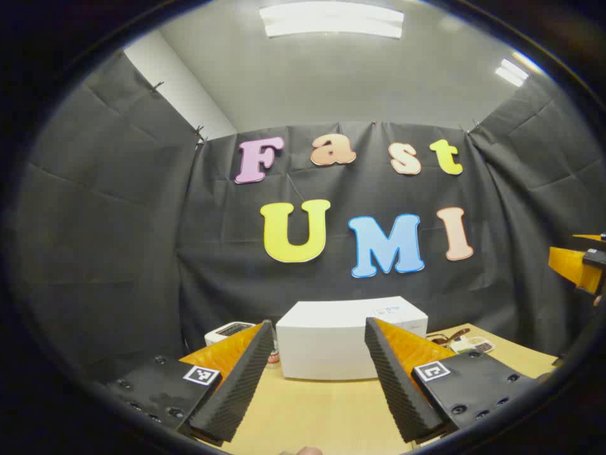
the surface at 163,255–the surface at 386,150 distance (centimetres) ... 139
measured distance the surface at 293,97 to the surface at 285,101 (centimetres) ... 13
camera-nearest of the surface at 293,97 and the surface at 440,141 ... surface at 440,141
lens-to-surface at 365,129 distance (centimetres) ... 108
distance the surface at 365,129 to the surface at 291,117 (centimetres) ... 182
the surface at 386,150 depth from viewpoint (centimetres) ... 102
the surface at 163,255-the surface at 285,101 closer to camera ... surface at 163,255
